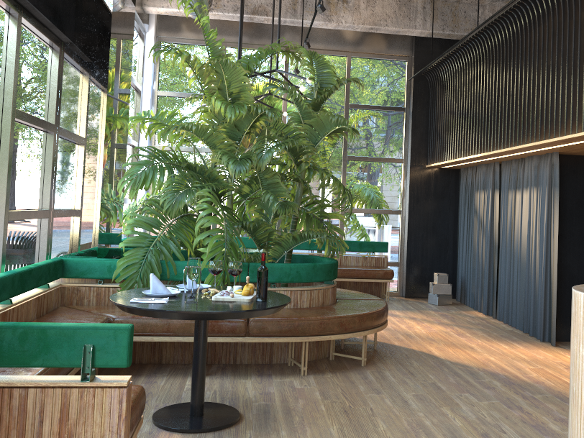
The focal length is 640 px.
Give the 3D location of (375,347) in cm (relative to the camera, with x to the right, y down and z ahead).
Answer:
(81, 123, 617)

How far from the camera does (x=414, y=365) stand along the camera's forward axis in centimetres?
559

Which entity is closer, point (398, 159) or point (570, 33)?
point (570, 33)

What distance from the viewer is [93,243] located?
5494 millimetres

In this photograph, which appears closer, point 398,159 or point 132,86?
point 132,86

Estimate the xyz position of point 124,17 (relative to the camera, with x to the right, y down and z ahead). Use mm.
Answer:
(-1553, -1866, 5950)

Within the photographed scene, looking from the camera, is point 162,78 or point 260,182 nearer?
point 260,182

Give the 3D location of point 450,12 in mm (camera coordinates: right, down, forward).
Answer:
(2322, -3033, 9072)

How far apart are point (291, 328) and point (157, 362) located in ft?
3.97

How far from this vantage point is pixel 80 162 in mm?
5470

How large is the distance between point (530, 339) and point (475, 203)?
2.54m

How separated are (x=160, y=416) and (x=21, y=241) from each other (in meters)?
1.85

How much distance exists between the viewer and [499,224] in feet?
26.5

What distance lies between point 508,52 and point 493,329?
3.19m

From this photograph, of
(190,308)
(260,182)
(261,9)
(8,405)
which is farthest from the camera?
(261,9)

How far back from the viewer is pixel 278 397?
4.58 meters

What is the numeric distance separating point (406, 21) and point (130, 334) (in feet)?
24.9

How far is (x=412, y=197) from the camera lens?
32.0ft

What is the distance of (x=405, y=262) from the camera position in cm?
984

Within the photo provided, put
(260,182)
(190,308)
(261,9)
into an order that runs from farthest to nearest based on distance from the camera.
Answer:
(261,9), (260,182), (190,308)

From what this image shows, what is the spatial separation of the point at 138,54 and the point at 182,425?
6.64m

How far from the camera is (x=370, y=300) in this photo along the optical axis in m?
6.08

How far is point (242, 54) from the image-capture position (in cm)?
975
